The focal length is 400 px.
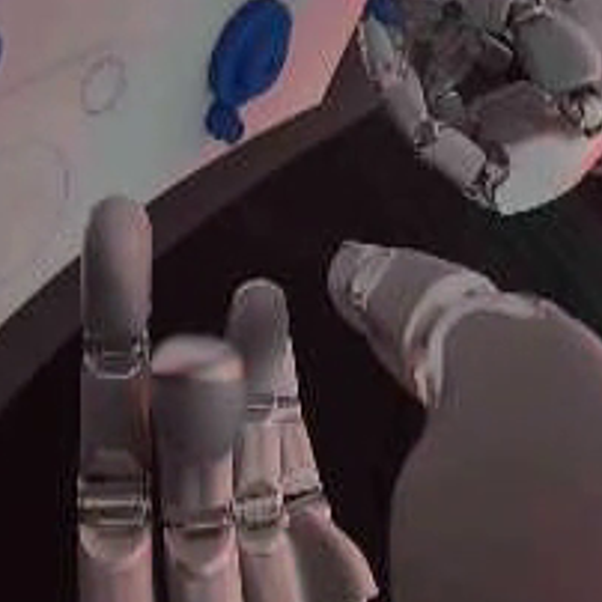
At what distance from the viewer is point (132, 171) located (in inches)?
8.85

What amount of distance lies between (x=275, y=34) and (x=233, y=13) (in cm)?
3.1

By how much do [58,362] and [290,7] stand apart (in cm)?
24.6

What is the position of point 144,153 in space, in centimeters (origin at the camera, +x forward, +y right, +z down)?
(22.5, -9.1, -7.0)

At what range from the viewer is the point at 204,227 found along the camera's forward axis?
0.377 metres

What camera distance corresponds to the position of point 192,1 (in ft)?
0.587

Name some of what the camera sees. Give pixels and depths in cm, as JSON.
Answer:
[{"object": "disc", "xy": [248, 49], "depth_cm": 22.4}]

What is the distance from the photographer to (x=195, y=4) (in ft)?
0.597

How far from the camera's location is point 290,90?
13.10 inches

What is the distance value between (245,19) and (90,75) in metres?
0.090

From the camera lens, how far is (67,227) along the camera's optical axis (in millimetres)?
201

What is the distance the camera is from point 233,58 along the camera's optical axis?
22.1 centimetres

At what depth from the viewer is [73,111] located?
16.1 cm

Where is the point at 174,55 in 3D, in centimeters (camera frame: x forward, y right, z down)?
(19.4, -6.7, -10.2)

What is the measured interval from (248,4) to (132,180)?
4.01 inches
